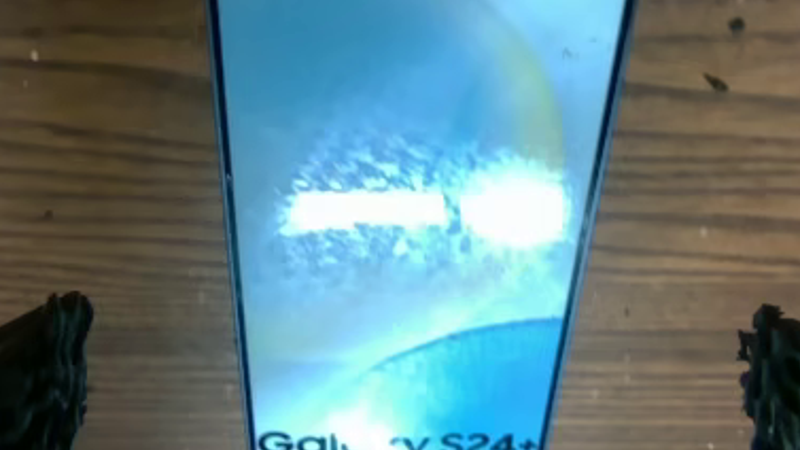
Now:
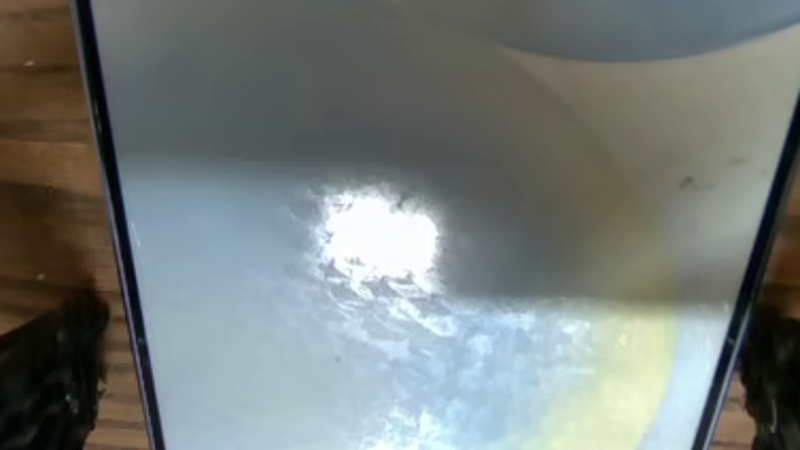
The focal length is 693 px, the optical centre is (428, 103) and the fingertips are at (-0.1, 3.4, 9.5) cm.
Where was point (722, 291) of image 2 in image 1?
[591, 128]
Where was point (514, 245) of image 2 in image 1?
[464, 97]
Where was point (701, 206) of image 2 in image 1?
[575, 69]
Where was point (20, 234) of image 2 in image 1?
[148, 104]
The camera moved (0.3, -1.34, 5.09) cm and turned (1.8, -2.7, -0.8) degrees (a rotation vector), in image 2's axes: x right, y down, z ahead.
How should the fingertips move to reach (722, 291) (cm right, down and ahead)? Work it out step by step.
In image 1: (591, 128)
Lens distortion: small
Corrected for the turn = (591, 128) rotated by (-1.8, 2.7, 0.8) degrees = (626, 153)
Disparity in y = 153 - 291 = -138 px
Pixels from centre = 153 - 103 = 50 px
Depth = (focal length * move down - pixels from centre * move ahead) / disparity = (693 * (-1.34) - 50 * 5.09) / (-138) = (-928.62 - 254.5) / (-138) = -1183.12 / (-138) = 8.6 cm
Right of the camera = (x - centre x) * depth / focal length = (722 - 428) * 8.6 / 693 = 3.6 cm
Down from the camera = (y - centre y) * depth / focal length = (291 - 103) * 8.6 / 693 = 2.3 cm
Offset = (right, down, depth) - fingertips = (3.6, 2.3, 8.6) - (-0.1, 3.4, 9.5) = (3.7, -1.1, -0.9) cm
If I closed now, would that point be between the fingertips? maybe
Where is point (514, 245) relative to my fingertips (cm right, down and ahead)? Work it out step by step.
In image 1: (464, 97)
Lens distortion: small
Corrected for the turn = (464, 97) rotated by (-1.8, 2.7, 0.8) degrees = (497, 120)
Disparity in y = 120 - 245 = -125 px
Pixels from centre = 120 - 103 = 17 px
Depth = (focal length * move down - pixels from centre * move ahead) / disparity = (693 * (-1.34) - 17 * 5.09) / (-125) = (-928.62 - 86.53) / (-125) = -1015.15 / (-125) = 8.1 cm
Right of the camera = (x - centre x) * depth / focal length = (514 - 428) * 8.1 / 693 = 1.0 cm
Down from the camera = (y - centre y) * depth / focal length = (245 - 103) * 8.1 / 693 = 1.7 cm
Offset = (right, down, depth) - fingertips = (1.0, 1.7, 8.1) - (-0.1, 3.4, 9.5) = (1.1, -1.7, -1.4) cm
If I closed now, would that point be between the fingertips? no
